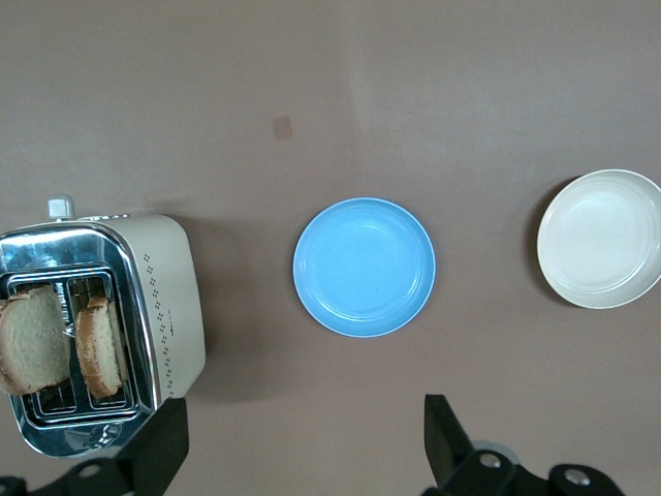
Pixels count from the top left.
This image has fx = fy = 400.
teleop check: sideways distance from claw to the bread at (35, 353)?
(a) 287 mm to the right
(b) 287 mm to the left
(b) 287 mm to the left
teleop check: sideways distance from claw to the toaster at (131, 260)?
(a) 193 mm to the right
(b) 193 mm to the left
(b) 193 mm to the left
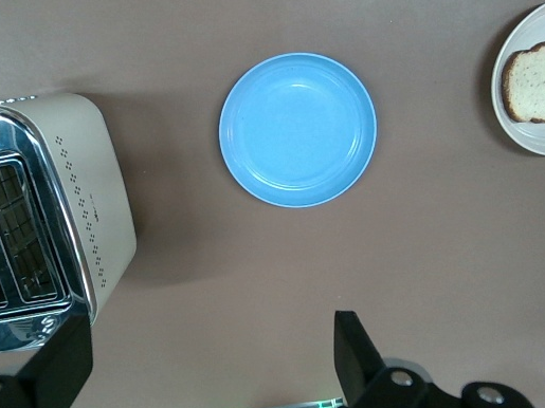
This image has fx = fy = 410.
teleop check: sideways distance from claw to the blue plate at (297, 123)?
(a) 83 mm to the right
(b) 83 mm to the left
(a) 83 mm to the right
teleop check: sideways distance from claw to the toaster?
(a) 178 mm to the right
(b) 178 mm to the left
(b) 178 mm to the left
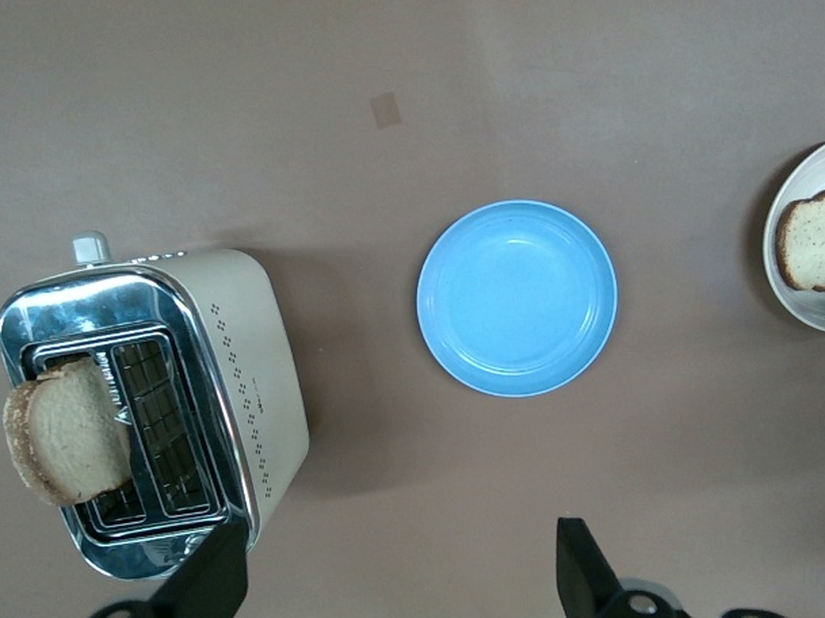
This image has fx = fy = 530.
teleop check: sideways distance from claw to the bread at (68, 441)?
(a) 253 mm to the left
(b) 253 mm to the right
(a) 253 mm to the left
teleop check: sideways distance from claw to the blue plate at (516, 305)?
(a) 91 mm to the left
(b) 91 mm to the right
(b) 91 mm to the right
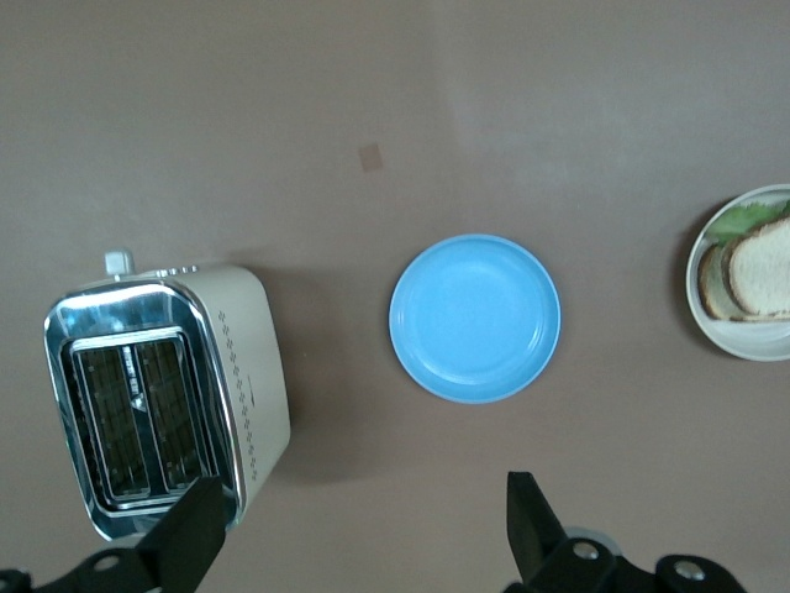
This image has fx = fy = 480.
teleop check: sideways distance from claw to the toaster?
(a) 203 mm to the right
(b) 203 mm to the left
(b) 203 mm to the left
